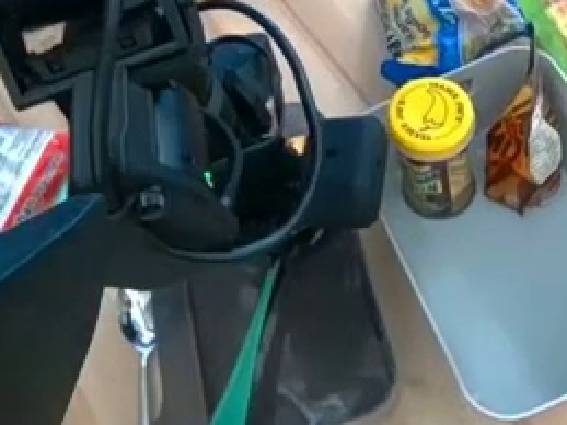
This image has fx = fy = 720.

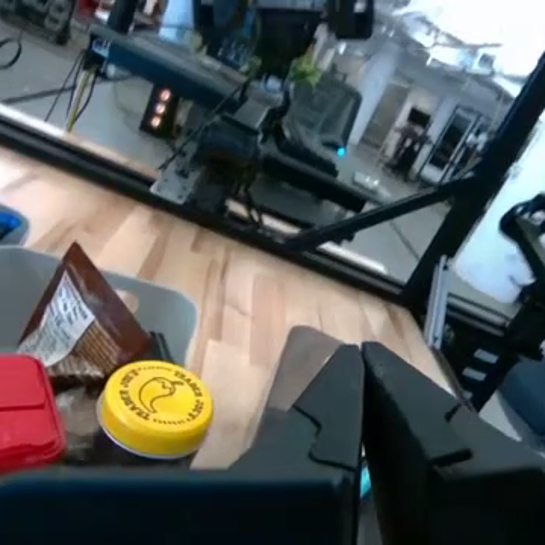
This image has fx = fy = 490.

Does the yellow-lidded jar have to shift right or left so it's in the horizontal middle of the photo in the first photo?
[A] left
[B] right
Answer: A
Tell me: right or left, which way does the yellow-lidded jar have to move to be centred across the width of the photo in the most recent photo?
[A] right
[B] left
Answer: A
